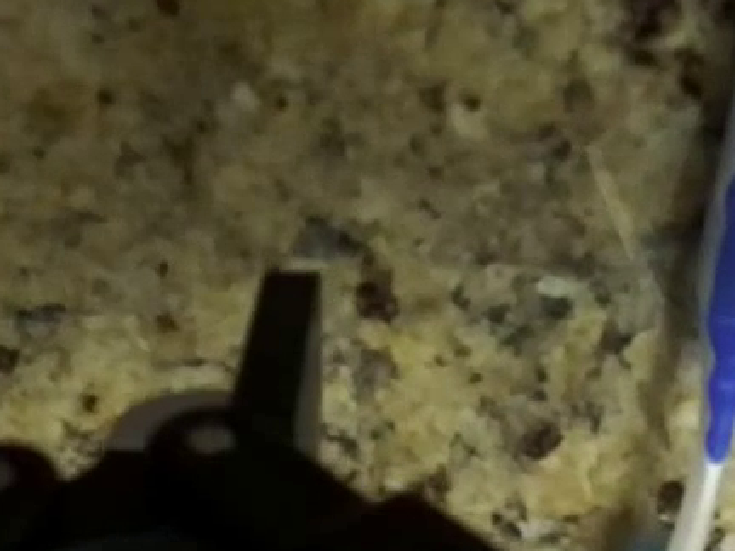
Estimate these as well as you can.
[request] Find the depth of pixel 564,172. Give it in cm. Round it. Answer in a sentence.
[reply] The depth is 18 cm.
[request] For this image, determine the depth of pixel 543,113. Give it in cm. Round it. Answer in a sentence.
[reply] It's 18 cm away.
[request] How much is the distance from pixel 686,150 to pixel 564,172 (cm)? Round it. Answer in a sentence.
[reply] I'd say 2 cm.
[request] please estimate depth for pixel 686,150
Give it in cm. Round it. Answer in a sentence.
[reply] That's 18 cm.
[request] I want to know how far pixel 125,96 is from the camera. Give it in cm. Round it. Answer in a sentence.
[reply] I'd say 18 cm.
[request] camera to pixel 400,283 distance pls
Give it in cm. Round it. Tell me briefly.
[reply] Roughly 19 cm.
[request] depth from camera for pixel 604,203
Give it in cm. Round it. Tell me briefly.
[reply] Estimated at 18 cm.
